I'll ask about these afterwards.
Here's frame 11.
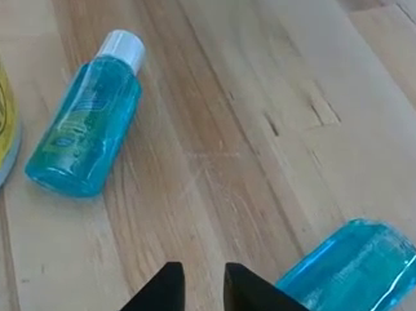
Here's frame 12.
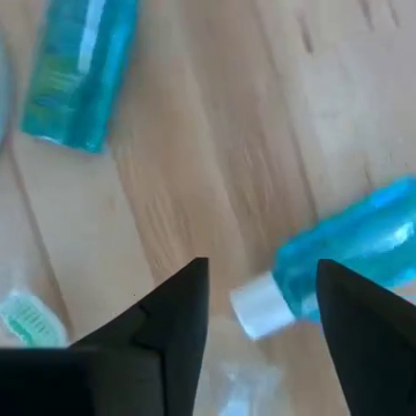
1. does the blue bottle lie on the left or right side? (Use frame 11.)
left
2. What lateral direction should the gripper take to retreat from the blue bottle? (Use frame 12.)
left
